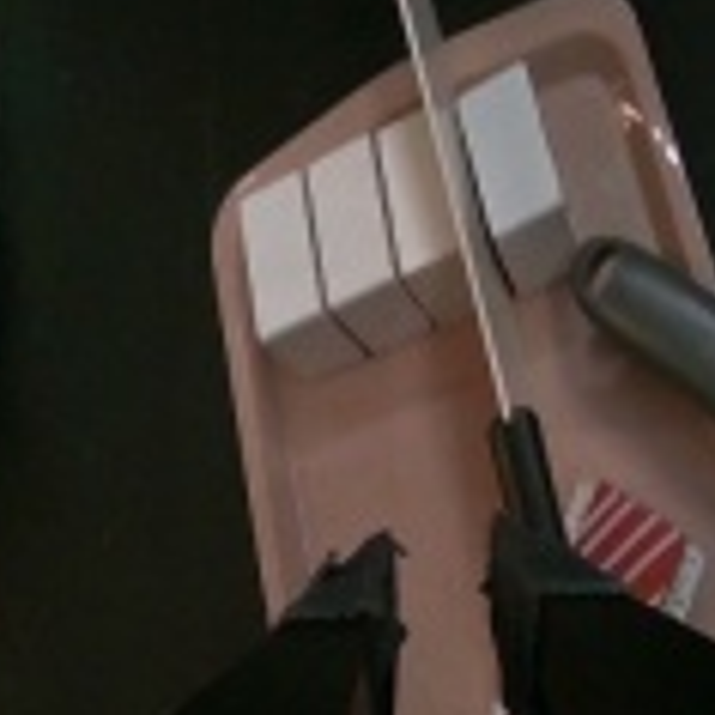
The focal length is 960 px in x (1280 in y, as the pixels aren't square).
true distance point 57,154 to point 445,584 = 210 mm.
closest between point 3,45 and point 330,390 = Point 330,390.
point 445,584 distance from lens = 279 mm.
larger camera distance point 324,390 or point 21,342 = Point 21,342.
